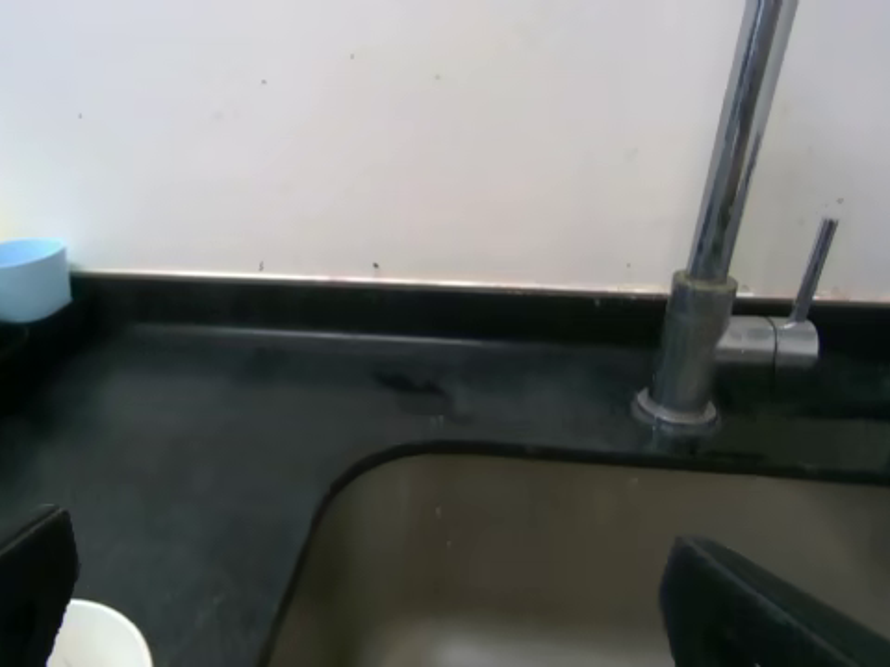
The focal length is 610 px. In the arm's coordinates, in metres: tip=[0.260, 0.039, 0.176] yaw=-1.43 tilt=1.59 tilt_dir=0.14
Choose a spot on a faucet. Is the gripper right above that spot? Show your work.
Faucet: at (711, 336)
Where the gripper would land: below the image
Gap right in the image ≈ 0.199 m
Gap up in the image ≈ 0.257 m
Image right, in the arm's axes = (cos(yaw), sin(yaw)) = (cos(-1.43), sin(-1.43)) = (0.140, -0.990)
Image up, in the arm's axes = (-sin(yaw), cos(yaw)) = (0.990, 0.140)
Move = gap right × image right + gap up × image up = 0.199 × (0.140, -0.990) + 0.257 × (0.990, 0.140) = (0.282, -0.161) m
Target = tip + move = (0.260, 0.039) + (0.282, -0.161) = (0.542, -0.122) m
Length of the move = √(0.282² + (-0.161)²) = 0.325 m
Lined up (within 0.02 m)? 0.325 ≥ 0.02, so no
